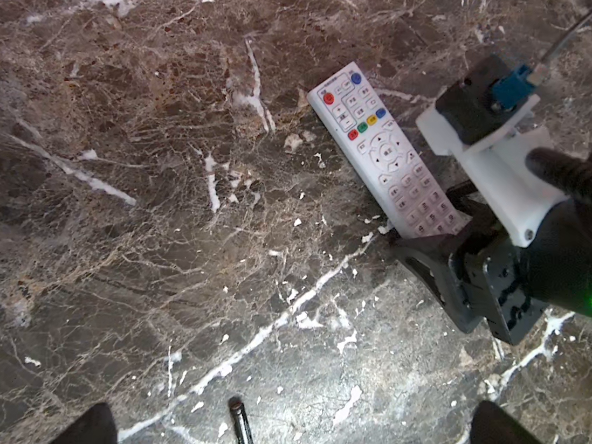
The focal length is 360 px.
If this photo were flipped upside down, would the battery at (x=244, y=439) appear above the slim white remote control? Yes.
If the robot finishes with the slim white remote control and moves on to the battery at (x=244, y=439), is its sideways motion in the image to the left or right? Left.
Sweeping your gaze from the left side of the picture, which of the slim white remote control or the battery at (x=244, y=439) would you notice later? The slim white remote control.
